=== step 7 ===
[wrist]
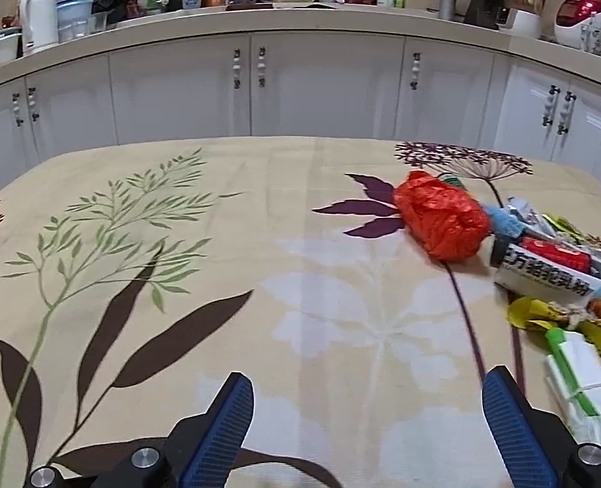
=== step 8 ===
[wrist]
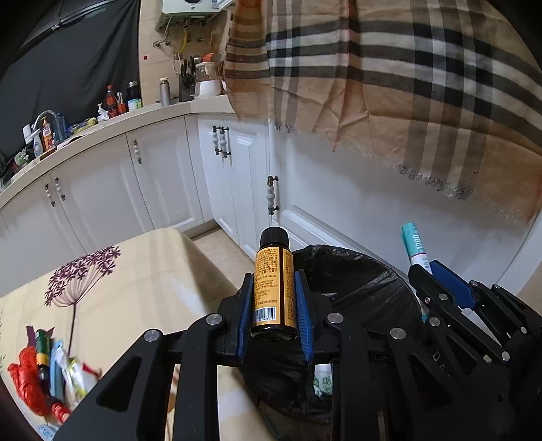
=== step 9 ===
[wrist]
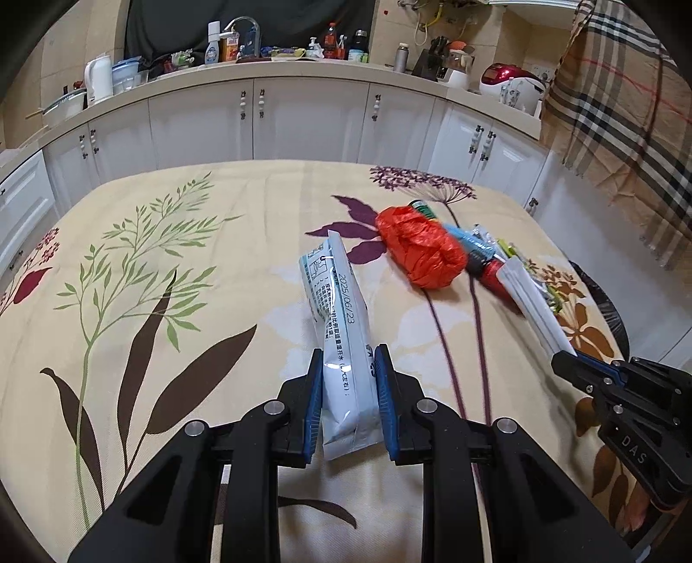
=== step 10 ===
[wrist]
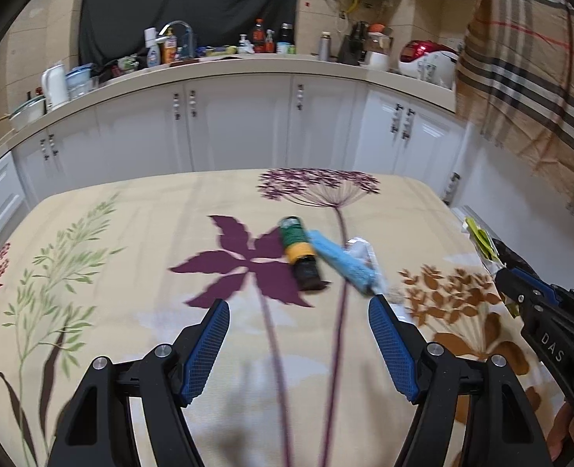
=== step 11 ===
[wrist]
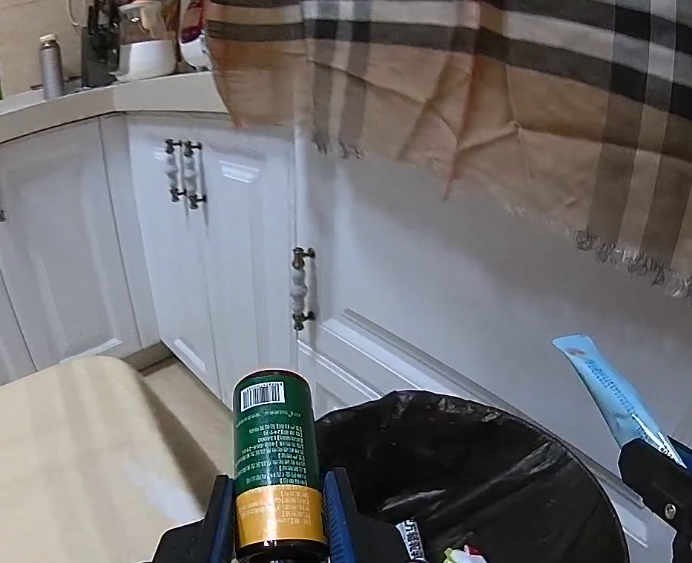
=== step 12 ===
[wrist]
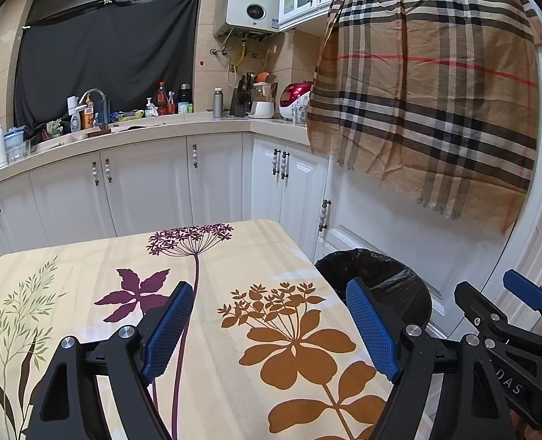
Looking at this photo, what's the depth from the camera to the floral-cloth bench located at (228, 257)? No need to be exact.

374 millimeters

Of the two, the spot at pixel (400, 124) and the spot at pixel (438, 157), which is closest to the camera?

the spot at pixel (438, 157)

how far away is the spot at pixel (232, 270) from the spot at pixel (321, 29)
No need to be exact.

1583 millimeters

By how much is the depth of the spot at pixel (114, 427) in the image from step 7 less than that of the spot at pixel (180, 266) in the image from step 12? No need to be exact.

197 millimeters

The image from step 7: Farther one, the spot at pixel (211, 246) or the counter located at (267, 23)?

the counter located at (267, 23)

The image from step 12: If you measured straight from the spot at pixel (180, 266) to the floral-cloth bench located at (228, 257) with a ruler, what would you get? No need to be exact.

81 millimeters

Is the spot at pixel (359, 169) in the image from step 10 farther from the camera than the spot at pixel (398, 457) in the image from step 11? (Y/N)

Y

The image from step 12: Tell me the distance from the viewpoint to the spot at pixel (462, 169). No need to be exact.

323 millimeters

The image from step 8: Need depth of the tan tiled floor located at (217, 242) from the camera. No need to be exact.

1165 millimeters

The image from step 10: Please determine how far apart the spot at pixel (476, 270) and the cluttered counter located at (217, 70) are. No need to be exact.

985 millimeters

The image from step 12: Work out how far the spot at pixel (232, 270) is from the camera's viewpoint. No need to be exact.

345 millimeters

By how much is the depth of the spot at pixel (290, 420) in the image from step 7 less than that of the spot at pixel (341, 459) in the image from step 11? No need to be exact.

189 millimeters

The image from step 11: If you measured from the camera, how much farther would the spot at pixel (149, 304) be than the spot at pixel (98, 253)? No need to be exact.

151 millimeters

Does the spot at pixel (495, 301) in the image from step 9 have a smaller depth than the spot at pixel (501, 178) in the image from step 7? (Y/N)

Y

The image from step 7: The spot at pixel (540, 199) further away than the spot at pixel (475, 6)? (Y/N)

N

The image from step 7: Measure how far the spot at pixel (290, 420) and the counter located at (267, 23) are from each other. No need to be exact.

1053 millimeters

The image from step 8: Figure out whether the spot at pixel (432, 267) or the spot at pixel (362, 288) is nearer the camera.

the spot at pixel (432, 267)

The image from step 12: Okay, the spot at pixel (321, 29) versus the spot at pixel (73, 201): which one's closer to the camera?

the spot at pixel (73, 201)

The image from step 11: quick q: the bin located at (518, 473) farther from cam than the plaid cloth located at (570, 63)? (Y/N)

Y

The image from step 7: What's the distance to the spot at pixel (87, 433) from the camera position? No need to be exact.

143 millimeters

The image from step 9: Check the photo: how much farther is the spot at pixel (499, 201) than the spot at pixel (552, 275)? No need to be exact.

115 millimeters

